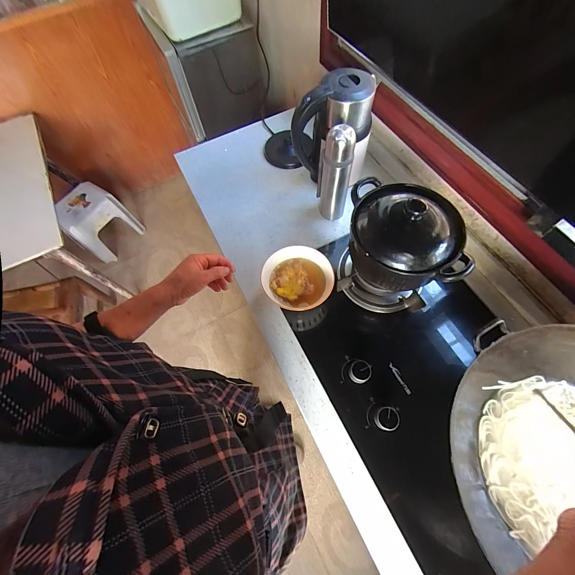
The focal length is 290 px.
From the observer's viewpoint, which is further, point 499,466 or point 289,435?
point 289,435

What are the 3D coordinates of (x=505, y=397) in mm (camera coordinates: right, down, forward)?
(353, 179, 467)

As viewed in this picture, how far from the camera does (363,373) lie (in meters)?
0.57

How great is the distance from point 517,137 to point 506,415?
0.58 metres

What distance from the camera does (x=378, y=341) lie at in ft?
2.58

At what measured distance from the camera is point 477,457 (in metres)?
0.44

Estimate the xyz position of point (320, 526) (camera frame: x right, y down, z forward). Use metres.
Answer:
(0.125, 0.900, 1.085)

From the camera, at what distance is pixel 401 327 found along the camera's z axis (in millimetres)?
754

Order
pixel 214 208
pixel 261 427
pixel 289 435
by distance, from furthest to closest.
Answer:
pixel 214 208 → pixel 289 435 → pixel 261 427

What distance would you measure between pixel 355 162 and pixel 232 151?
39.9 centimetres

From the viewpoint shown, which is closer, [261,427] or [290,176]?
[261,427]

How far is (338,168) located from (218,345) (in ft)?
3.52

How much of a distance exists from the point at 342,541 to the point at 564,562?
1.10 m

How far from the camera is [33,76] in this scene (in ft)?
3.53

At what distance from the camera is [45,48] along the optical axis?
1002 mm

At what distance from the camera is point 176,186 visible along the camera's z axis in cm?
168.2

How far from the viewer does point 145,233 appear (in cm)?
159.8

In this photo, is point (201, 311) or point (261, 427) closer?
point (261, 427)

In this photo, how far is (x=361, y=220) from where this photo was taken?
0.56m

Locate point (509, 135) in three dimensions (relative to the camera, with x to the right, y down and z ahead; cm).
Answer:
(48.7, -33.3, 63.0)

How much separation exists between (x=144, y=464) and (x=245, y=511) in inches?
3.71

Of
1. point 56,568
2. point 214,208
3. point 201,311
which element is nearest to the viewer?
point 56,568

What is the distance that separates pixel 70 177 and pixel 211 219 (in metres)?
1.07
